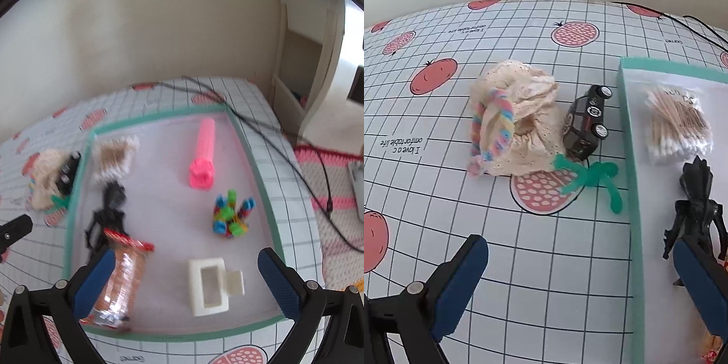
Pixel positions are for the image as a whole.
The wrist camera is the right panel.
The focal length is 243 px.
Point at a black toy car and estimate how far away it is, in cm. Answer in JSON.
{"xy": [588, 120], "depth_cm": 18.6}
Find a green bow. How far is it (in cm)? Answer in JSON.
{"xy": [594, 179], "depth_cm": 19.0}
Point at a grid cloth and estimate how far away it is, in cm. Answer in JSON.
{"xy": [422, 175], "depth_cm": 19.7}
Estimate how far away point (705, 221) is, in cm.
16.2
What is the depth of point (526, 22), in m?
0.31
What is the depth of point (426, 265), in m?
0.16
